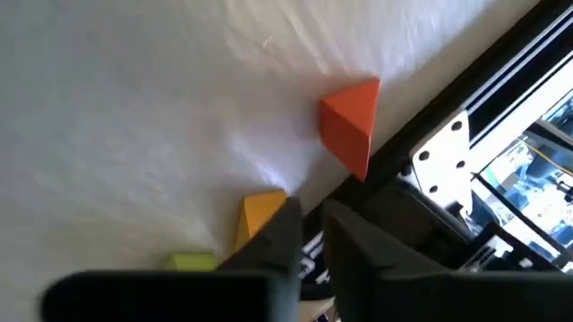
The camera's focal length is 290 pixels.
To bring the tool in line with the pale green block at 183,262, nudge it left.
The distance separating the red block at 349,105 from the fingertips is 0.07 m.
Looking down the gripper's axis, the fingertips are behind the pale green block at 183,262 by 0.04 m.
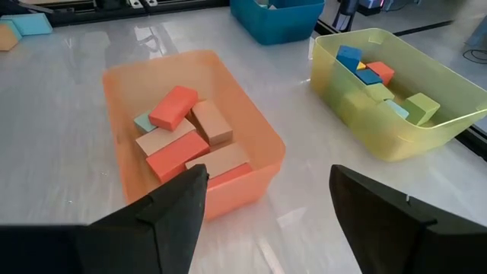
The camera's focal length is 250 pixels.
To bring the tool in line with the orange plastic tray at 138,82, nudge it left.
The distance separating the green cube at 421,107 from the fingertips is 0.29 m.
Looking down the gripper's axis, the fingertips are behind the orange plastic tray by 0.19 m.
